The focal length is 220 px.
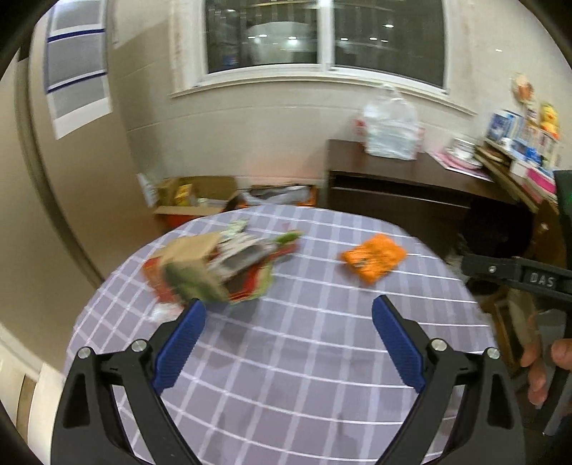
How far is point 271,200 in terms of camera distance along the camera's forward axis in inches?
40.23

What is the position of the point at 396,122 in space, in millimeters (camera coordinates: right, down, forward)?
(408, -437, 665)

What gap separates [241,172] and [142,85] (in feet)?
2.852

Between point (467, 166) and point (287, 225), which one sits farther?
point (467, 166)

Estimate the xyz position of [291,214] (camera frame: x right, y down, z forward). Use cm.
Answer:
(0.7, -4.1, 36.4)

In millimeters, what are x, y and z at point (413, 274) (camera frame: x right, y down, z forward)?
(167, 47, 257)

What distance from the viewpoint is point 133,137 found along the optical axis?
1075 millimetres

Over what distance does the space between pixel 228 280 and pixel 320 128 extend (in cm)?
95.4

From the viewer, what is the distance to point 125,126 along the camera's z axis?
1.021 m

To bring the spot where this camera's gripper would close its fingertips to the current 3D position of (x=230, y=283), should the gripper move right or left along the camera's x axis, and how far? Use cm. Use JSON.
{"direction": "left", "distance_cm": 5.8}

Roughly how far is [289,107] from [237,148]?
1.176ft

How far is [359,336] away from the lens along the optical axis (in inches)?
7.90

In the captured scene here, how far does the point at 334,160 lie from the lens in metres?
0.731

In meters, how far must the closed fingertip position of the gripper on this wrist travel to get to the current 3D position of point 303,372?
0.101

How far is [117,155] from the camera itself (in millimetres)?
665

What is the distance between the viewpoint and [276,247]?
26.0 cm

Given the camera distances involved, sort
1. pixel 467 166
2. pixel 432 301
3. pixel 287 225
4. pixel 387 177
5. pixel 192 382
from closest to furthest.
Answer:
pixel 192 382 < pixel 432 301 < pixel 287 225 < pixel 387 177 < pixel 467 166

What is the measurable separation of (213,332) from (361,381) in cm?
15.6

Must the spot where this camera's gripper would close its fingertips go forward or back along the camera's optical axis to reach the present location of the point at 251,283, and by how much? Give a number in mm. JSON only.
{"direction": "forward", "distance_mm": 93}

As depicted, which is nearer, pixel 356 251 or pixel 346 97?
pixel 356 251

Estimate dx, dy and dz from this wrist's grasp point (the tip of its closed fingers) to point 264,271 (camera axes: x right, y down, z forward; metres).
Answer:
(-0.026, 0.002, 0.112)

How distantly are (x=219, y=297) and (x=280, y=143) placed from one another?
1.017 meters

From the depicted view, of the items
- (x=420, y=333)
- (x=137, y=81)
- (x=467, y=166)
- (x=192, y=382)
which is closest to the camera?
(x=420, y=333)

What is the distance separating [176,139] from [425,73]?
1.428 meters

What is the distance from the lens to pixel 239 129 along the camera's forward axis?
3.308ft

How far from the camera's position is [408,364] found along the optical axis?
0.212 feet

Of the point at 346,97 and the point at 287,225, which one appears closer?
the point at 287,225
